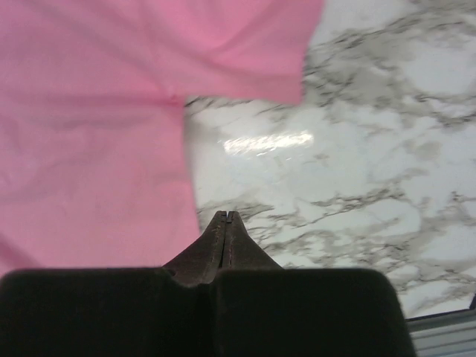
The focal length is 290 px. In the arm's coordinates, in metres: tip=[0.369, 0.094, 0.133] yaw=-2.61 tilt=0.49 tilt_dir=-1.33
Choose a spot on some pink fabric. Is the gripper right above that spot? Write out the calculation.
Pink fabric: pixel (98, 74)
Spot straight below the gripper: (212, 151)
Error right in the image ≈ -0.080 m
Error up in the image ≈ 0.065 m
Image right, in the arm's axes = (cos(yaw), sin(yaw)) = (cos(-2.61), sin(-2.61)) = (-0.862, -0.507)
Image up, in the arm's axes = (-sin(yaw), cos(yaw)) = (0.507, -0.862)
Move = error right × image right + error up × image up = -0.080 × (-0.862, -0.507) + 0.065 × (0.507, -0.862) = (0.102, -0.015) m
New position = tip + move = (0.369, 0.094) + (0.102, -0.015) = (0.471, 0.079) m
Length of the move = √(0.102² + (-0.015)²) = 0.103 m
Lined up (within 0.02 m)? 0.103 ≥ 0.02, so no
